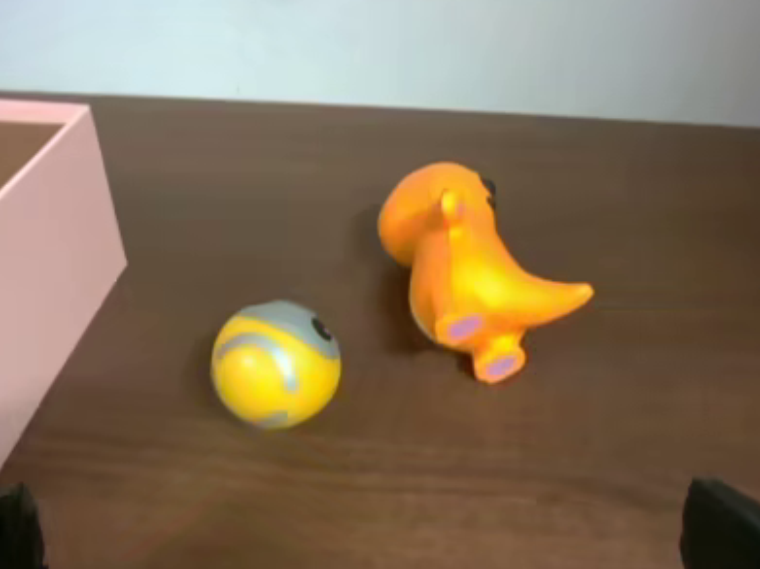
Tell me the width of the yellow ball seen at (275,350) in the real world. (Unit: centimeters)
5.7 centimeters
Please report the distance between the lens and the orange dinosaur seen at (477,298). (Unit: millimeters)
307 millimeters
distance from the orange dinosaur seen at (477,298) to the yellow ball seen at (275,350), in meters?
0.102 meters
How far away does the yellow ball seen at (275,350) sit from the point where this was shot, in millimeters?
278 millimeters
